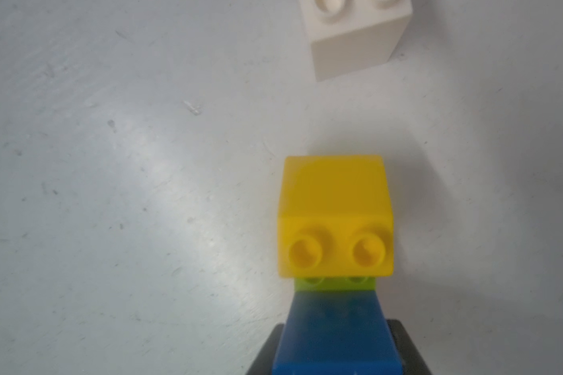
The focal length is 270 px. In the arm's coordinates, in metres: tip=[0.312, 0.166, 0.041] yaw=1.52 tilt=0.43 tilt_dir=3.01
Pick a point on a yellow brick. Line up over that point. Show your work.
Yellow brick: at (334, 216)
Going straight down, the gripper lands at: (321, 328)
Gap right in the picture: about 0.003 m
Gap up in the picture: about 0.039 m
Picture right, in the arm's axes = (cos(yaw), sin(yaw)) = (cos(1.52), sin(1.52)) = (0.051, 0.999)
Picture up, in the arm's axes = (-sin(yaw), cos(yaw)) = (-0.999, 0.051)
Move = gap right * picture right + gap up * picture up = 0.003 * (0.051, 0.999) + 0.039 * (-0.999, 0.051) = (-0.039, 0.005) m
Goal = tip + move = (0.312, 0.166) + (-0.039, 0.005) = (0.273, 0.171) m
Distance to move = sqrt((-0.039)^2 + 0.005^2) = 0.039 m
Lined up before the move (within 0.02 m)? 0.039 >= 0.02, so no
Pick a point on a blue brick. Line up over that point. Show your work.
Blue brick: at (336, 347)
Going straight down, the gripper lands at: (321, 328)
Gap right in the picture: about 0.003 m
Gap up in the picture: about 0.009 m, ignoring height (the point only appears below the landing spot because of the viewpoint)
Picture right, in the arm's axes = (cos(yaw), sin(yaw)) = (cos(1.52), sin(1.52)) = (0.051, 0.999)
Picture up, in the arm's axes = (-sin(yaw), cos(yaw)) = (-0.999, 0.051)
Move = gap right * picture right + gap up * picture up = 0.003 * (0.051, 0.999) + 0.009 * (-0.999, 0.051) = (-0.009, 0.003) m
Goal = tip + move = (0.312, 0.166) + (-0.009, 0.003) = (0.303, 0.169) m
Distance to move = sqrt((-0.009)^2 + 0.003^2) = 0.009 m
Lined up before the move (within 0.02 m)? 0.009 < 0.02, so yes
